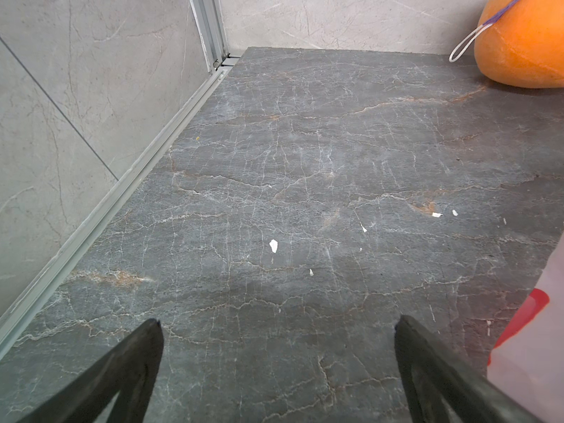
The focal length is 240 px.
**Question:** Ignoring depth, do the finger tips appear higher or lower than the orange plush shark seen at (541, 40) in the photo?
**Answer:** In the photo, the finger tips appear lower than the orange plush shark seen at (541, 40).

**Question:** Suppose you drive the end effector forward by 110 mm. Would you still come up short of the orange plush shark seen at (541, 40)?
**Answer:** yes

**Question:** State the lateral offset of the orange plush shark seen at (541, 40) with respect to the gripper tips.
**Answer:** From here, 245 mm to the right.

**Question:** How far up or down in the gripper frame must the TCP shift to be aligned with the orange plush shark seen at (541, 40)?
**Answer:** Target offset 115 mm up.

